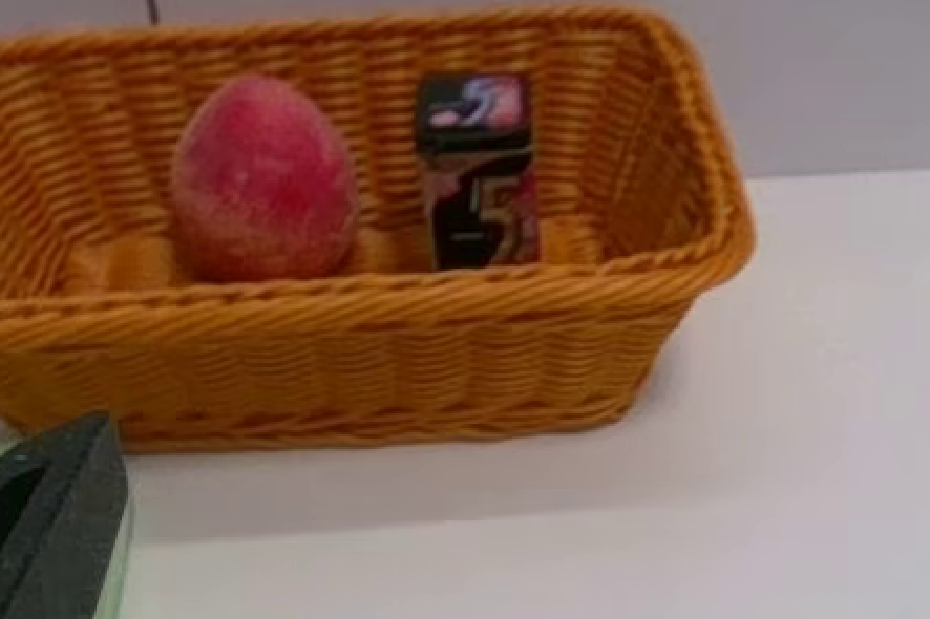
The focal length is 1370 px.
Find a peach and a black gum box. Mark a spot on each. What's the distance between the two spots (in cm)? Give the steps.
Peach: at (265, 206), depth ≈ 49.2 cm
Black gum box: at (471, 122), depth ≈ 46.1 cm
Offset across the image ≈ 7.8 cm
Depth offset = 49.2 - 46.1 = 3.1 cm
Total distance = √(offset across the image² + depth offset²) = √(7.8² + 3.1²) = 8.4 cm
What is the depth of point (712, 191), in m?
0.44
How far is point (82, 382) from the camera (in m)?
0.44
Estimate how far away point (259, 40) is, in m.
0.54
